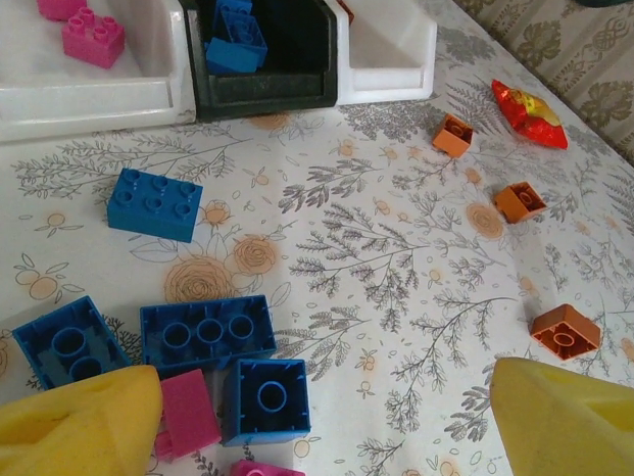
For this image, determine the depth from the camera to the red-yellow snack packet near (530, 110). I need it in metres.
0.468 m

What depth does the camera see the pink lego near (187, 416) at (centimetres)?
16.6 cm

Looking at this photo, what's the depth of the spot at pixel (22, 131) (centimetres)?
21.4 cm

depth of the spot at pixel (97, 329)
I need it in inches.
7.3 in

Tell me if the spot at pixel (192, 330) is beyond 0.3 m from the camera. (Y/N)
N

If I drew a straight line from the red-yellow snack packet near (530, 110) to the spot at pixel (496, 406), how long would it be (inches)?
18.6 in

